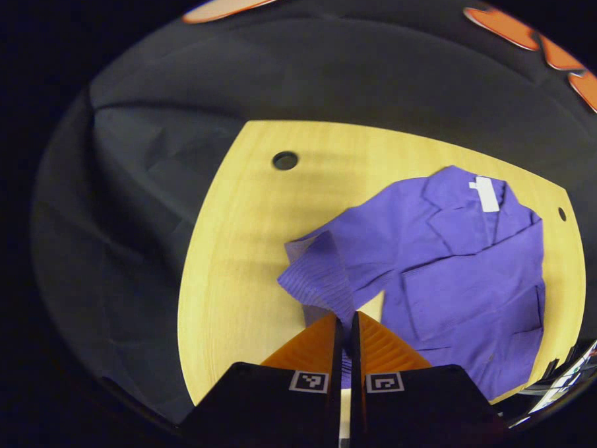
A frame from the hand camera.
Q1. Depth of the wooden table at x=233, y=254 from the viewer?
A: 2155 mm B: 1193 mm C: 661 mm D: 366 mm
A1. D

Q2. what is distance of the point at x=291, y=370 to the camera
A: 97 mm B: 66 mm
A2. B

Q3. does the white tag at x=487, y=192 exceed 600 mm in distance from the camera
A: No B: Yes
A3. A

